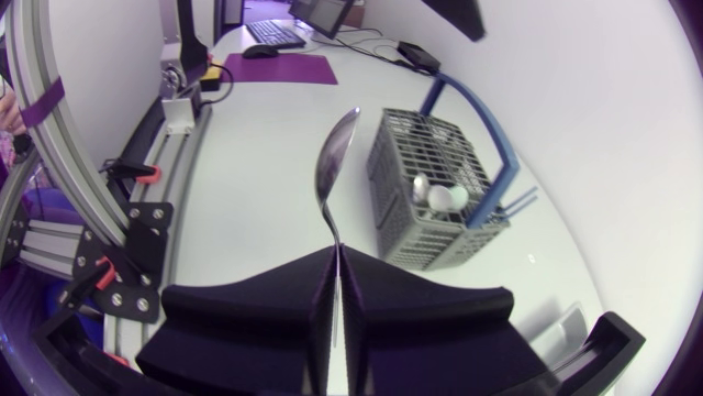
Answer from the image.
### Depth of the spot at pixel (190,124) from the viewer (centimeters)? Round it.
38

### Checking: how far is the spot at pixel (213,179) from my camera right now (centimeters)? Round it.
37

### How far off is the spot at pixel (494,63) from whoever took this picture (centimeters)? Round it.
72

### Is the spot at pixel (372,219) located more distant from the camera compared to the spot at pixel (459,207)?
yep

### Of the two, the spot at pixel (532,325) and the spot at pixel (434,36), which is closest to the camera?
spot at pixel (532,325)

